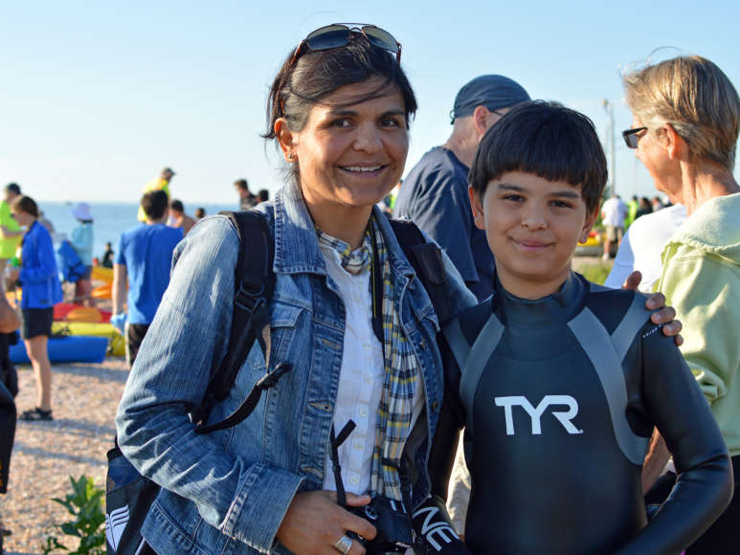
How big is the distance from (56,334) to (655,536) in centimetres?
1031

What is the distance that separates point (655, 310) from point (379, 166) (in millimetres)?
812

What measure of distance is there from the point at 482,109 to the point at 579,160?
1.96m

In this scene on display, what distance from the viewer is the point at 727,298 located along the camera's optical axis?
213 cm

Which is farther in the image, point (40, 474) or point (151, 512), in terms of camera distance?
point (40, 474)

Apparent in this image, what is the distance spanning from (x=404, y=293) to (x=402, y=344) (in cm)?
15

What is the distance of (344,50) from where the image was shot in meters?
1.96

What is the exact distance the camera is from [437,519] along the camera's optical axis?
190cm

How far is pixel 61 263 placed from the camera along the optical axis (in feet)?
53.1

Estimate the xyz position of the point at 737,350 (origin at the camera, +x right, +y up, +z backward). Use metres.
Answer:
(1.08, -0.21, -2.12)

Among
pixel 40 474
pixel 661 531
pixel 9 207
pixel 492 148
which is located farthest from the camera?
pixel 9 207

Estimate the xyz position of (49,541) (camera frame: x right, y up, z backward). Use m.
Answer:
(-1.69, -1.39, -3.80)

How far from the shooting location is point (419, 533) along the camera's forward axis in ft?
6.23

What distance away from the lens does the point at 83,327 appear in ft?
37.3

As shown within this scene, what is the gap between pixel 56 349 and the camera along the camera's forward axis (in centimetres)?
1030

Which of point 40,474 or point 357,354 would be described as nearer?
point 357,354

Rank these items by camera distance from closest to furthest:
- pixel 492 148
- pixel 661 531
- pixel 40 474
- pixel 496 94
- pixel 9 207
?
pixel 661 531, pixel 492 148, pixel 496 94, pixel 40 474, pixel 9 207

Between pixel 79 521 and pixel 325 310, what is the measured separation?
8.45ft

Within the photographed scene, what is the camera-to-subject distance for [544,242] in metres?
1.88

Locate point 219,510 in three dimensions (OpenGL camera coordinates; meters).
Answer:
(-0.35, -0.54, -1.69)

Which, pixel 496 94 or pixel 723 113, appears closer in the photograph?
pixel 723 113

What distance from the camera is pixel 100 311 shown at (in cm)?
1289

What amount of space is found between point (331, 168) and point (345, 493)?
2.77 feet
